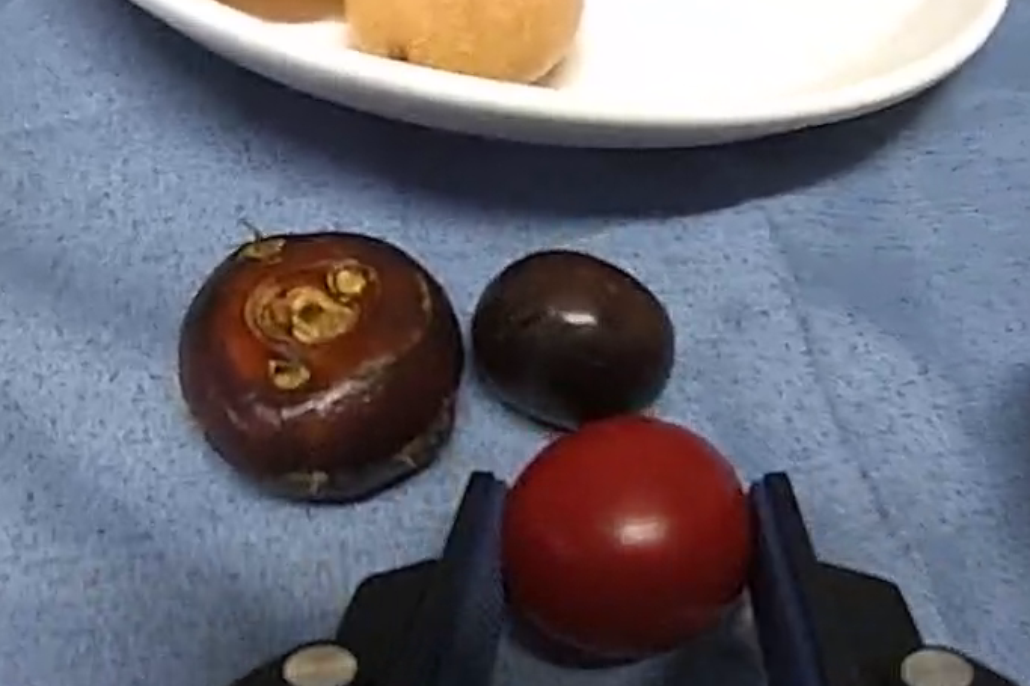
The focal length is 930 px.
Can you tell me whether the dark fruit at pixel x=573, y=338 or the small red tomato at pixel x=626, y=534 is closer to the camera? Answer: I'd say the small red tomato.
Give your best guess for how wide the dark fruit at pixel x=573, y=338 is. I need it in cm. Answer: About 3.0cm, judging by the image.
